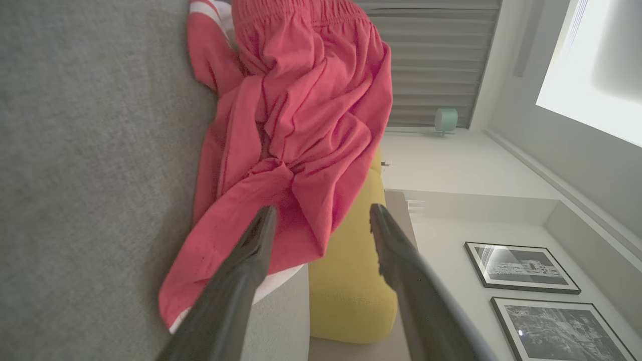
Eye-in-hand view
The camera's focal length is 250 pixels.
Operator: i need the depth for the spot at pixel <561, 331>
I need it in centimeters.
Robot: That's 124.9 cm.
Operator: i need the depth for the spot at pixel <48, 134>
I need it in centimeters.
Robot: That's 7.8 cm.
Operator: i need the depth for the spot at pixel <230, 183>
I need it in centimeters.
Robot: That's 14.0 cm.
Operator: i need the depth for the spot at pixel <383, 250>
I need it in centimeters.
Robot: That's 8.5 cm.
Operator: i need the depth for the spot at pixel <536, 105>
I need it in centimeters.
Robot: That's 260.4 cm.
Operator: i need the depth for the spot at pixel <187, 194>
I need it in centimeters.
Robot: That's 14.4 cm.
